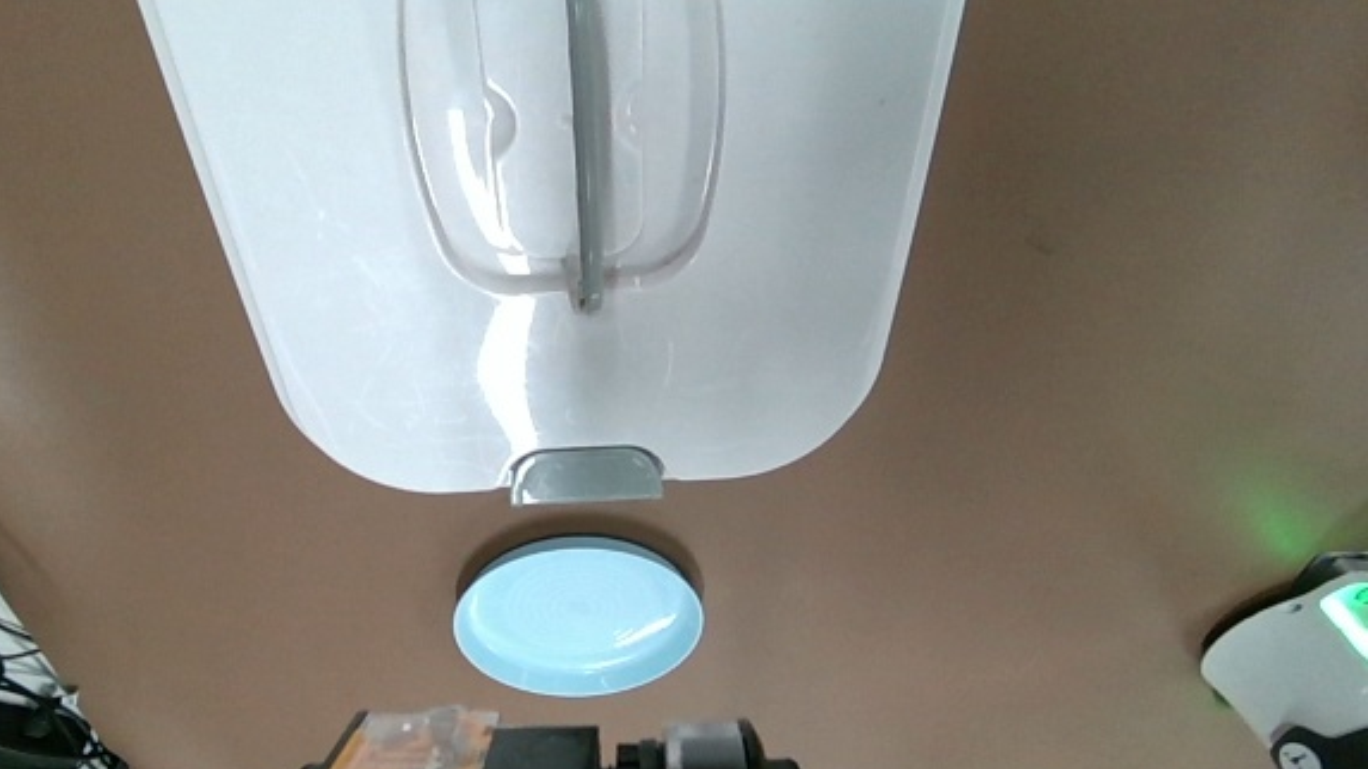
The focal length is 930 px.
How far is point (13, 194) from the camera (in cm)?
45.7
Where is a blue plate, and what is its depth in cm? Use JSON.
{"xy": [569, 617], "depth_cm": 71.3}
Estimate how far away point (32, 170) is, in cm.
44.9
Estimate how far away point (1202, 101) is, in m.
0.452
